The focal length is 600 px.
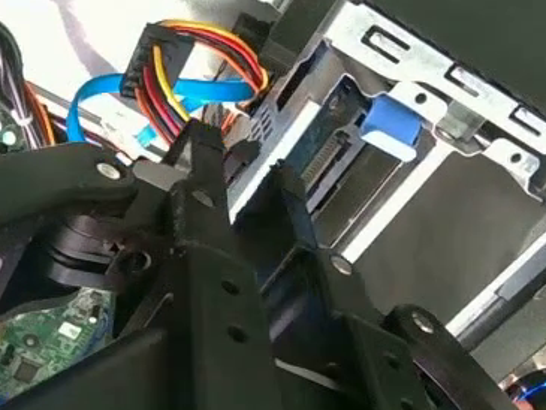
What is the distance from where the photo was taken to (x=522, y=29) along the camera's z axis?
148 mm

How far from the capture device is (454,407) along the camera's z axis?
0.107 metres

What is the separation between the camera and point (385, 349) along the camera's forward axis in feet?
0.320

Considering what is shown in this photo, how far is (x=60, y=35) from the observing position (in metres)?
0.305

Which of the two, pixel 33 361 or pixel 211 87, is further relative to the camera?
pixel 33 361

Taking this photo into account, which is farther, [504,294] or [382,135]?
[504,294]

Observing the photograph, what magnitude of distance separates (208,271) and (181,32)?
10.8 centimetres

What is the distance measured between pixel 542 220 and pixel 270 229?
99mm

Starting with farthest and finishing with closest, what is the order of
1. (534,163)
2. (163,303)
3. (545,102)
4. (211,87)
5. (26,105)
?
(26,105) > (211,87) > (534,163) > (545,102) > (163,303)

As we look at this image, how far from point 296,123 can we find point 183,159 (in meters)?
0.055

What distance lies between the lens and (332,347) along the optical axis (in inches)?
3.99

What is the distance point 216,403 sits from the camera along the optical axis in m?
0.067

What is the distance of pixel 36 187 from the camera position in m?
0.091

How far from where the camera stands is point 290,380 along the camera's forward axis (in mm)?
90

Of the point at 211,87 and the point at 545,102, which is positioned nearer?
the point at 545,102

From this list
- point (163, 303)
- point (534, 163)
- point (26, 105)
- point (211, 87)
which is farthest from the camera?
point (26, 105)

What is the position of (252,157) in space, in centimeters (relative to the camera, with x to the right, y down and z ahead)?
(-0.7, -1.6, 20.0)

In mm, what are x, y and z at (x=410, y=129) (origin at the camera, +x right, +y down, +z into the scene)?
(38, -21, 174)

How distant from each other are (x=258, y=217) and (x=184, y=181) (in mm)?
29

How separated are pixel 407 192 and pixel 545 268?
0.153ft

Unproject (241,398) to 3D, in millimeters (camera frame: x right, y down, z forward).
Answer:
(-4, 23, 70)

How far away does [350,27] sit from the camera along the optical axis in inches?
5.81
